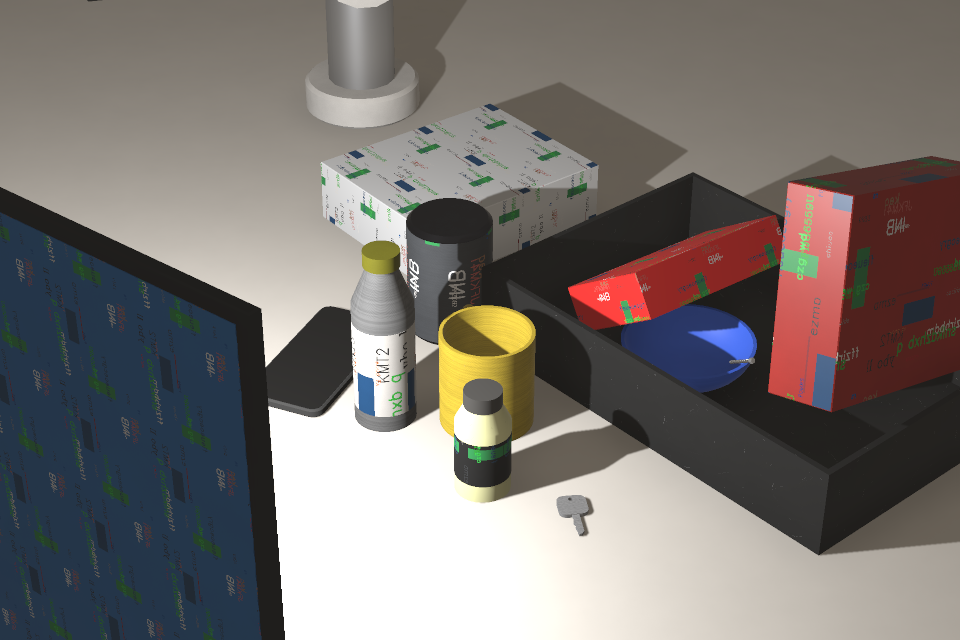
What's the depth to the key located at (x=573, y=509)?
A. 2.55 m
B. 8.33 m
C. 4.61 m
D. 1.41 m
D. 1.41 m
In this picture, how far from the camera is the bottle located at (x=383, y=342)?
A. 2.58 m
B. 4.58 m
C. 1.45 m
C. 1.45 m
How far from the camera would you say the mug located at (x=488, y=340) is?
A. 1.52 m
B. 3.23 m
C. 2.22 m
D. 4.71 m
A. 1.52 m
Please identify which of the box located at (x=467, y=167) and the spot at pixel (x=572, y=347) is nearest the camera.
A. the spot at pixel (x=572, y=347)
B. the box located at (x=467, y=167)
A. the spot at pixel (x=572, y=347)
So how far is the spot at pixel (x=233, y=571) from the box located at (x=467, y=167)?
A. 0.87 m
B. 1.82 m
A. 0.87 m
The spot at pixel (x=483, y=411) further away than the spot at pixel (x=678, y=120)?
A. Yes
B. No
B. No
